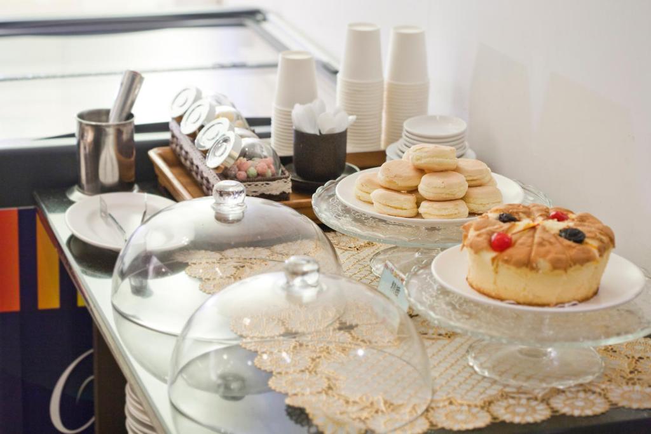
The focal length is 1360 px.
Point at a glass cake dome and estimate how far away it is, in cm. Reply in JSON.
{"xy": [201, 262], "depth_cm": 170.3}
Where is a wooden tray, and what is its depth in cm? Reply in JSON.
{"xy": [193, 190], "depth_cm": 208.6}
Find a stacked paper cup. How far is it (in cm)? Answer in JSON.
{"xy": [361, 86], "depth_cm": 222.6}
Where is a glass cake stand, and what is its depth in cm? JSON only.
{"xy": [394, 231], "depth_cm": 176.6}
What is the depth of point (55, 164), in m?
2.214
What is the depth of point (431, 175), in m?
1.779
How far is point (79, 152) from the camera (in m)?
2.167
